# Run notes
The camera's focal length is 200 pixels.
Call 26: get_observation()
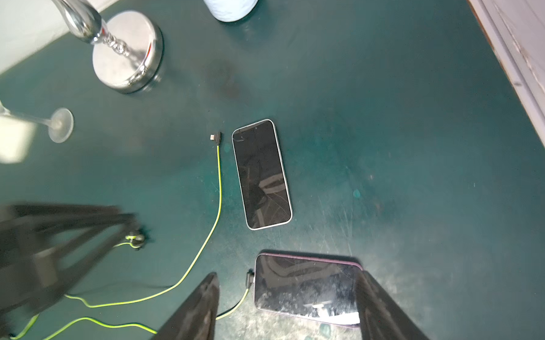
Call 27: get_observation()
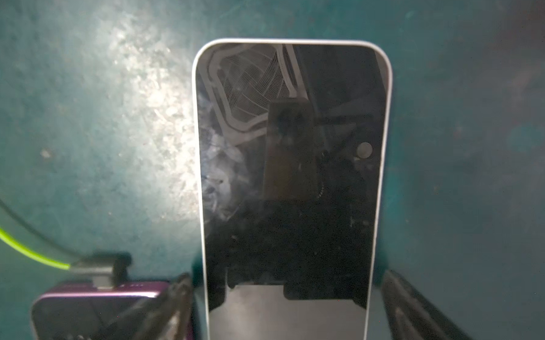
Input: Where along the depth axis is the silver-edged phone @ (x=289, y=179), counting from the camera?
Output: About 3.5 inches
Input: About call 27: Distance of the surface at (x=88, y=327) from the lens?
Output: About 4.2 inches
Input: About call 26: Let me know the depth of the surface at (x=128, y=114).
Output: About 16.6 inches
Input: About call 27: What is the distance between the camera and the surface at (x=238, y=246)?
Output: About 3.8 inches
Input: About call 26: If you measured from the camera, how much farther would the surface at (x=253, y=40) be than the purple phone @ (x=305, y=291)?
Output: About 3.0 inches
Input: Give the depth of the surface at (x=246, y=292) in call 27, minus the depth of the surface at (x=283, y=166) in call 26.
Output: -8.3 inches
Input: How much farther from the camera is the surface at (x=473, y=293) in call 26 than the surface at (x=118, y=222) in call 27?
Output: 4.8 inches
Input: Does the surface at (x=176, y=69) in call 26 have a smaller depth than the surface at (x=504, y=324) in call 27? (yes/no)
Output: No
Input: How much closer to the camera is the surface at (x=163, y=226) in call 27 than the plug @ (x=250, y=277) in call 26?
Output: 8.0 inches
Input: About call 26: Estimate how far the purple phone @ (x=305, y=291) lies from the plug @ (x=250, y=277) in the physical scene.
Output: About 3.3 inches
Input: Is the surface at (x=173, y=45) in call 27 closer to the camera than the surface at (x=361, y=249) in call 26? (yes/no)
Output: Yes
